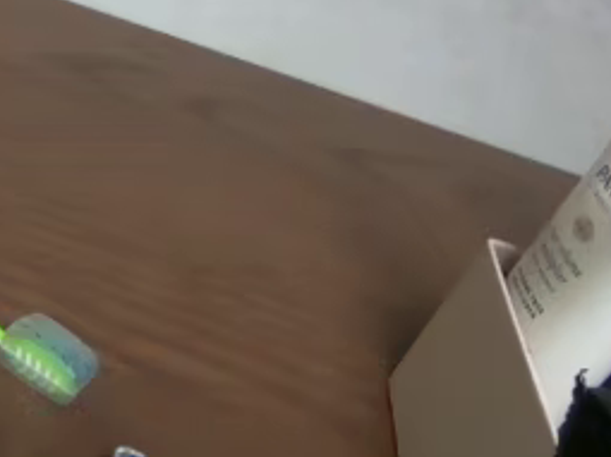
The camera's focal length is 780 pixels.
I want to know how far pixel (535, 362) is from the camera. 30.1 centimetres
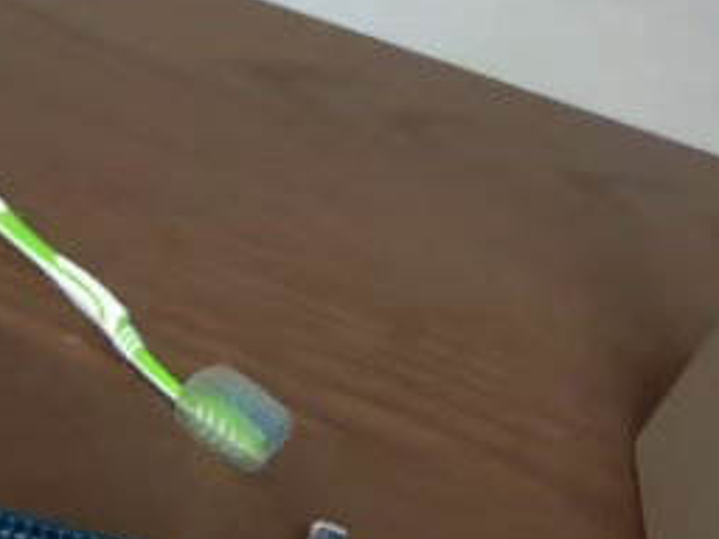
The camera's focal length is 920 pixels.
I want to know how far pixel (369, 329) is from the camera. 37.5 centimetres
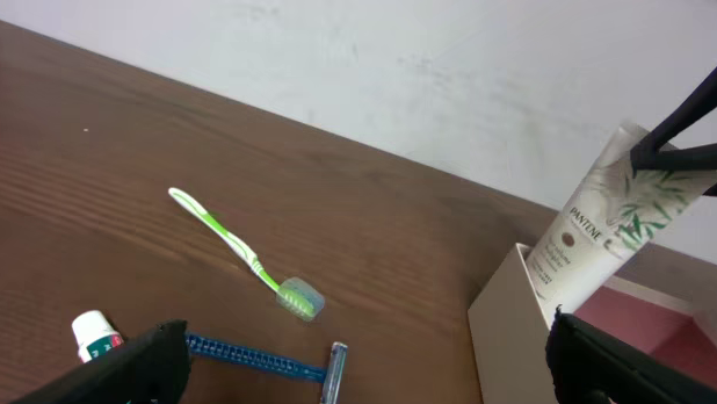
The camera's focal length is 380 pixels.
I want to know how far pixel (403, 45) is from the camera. 52.9 centimetres
